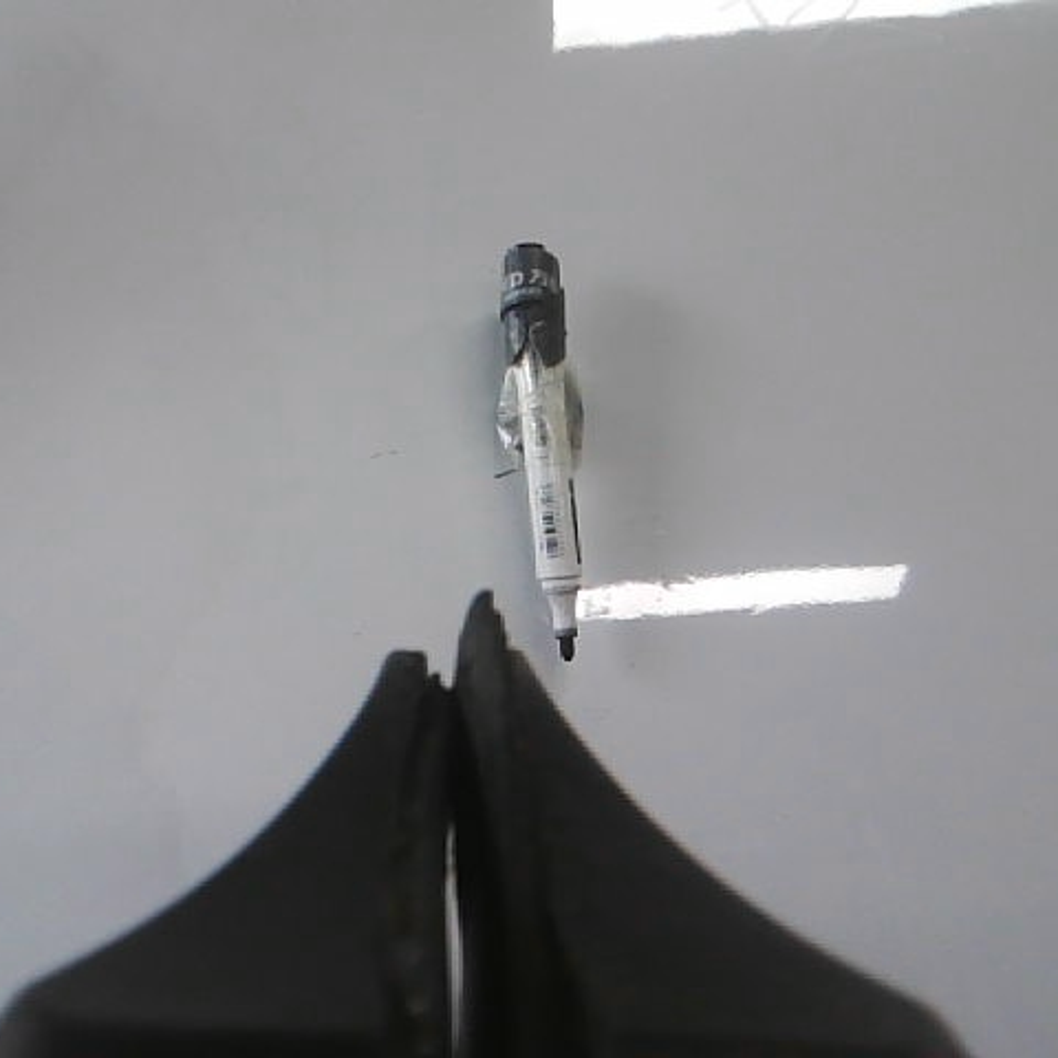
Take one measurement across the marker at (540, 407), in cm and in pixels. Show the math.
True size ≈ 11.2 cm
Opposite edges: (540, 243), (540, 583)
Size in pixels = 583 - 243 = 340 px
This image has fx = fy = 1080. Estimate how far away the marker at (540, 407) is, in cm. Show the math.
Distance from the camera = focal length × true size / size in pixels = 1080 × 11.2 / 340 = 35.6 cm
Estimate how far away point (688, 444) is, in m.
0.38
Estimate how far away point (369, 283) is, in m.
0.39
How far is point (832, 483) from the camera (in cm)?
37.1
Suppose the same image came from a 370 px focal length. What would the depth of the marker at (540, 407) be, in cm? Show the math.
Distance from the camera = focal length × true size / size in pixels = 370 × 11.2 / 340 = 12.2 cm
